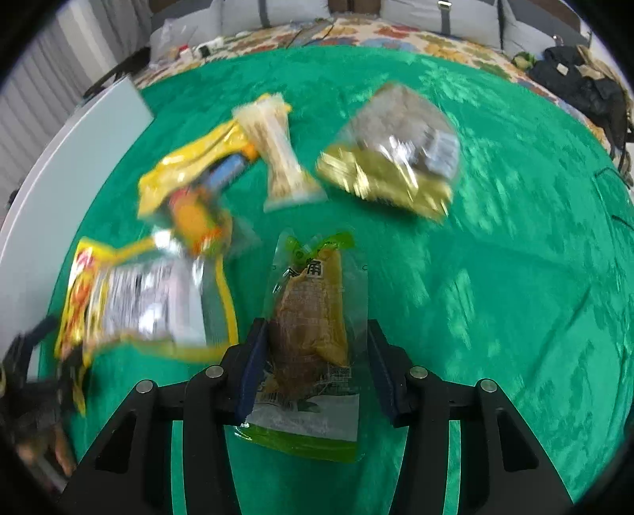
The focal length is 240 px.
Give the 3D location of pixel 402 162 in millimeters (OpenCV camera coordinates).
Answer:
(45, -51, 111)

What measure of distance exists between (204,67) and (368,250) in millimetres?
535

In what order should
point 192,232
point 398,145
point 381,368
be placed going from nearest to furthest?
point 381,368 → point 398,145 → point 192,232

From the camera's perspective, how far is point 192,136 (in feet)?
0.749

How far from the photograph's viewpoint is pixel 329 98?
8.70 inches

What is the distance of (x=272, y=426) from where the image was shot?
0.311ft

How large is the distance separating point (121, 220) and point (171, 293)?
0.146 metres

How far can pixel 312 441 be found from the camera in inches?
3.54

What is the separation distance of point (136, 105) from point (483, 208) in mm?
449

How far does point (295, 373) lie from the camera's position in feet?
0.318

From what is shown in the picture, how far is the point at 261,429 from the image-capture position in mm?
95

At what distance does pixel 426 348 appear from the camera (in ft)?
0.377

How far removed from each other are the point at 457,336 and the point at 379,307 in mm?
49

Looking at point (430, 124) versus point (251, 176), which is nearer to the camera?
point (430, 124)

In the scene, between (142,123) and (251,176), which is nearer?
(251,176)

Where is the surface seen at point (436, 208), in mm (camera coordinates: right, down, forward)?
(62, -27, 110)

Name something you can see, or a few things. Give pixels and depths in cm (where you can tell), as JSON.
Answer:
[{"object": "green cloth", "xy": [495, 246], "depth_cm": 13.1}, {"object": "clear packet", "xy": [313, 317]}]

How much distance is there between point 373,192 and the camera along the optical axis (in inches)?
4.77
